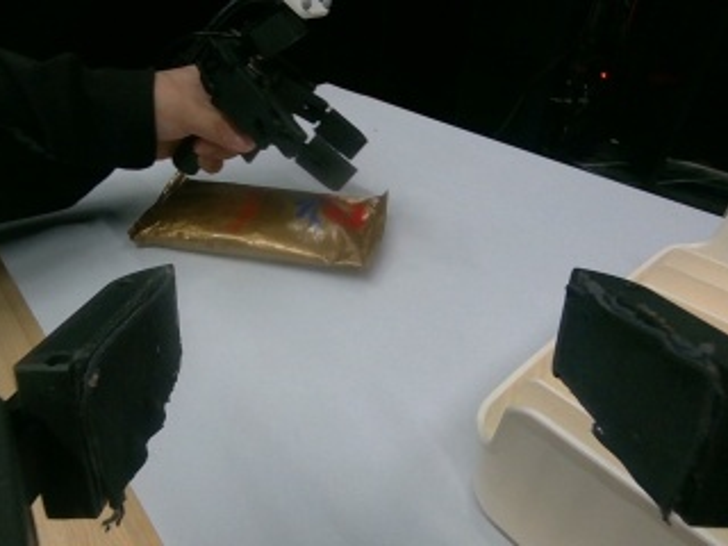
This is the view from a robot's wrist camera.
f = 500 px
the surface at x=189, y=85 further than 250 mm from cam
yes
How far off is the surface at x=242, y=101 from whoever took this picture in mm? Roughly is fine.
Estimated at 326 mm.
How far away from the viewer does the surface at x=569, y=517 sit in mm? Roughly is fine.
It's about 178 mm away.
Say whether the surface at x=417, y=189 is located less than 600 mm from the camera that shot this.
yes
What depth would a depth sensor at the camera report for the surface at x=528, y=78 in mm? Roughly is fine.
That's 1507 mm.
Give me the range from the camera to the surface at x=724, y=237. In mm, please. Roughly is fine.
Approximately 314 mm.
Quick one: depth of the surface at x=267, y=92 in mm? Roughly is fine.
I'd estimate 334 mm.
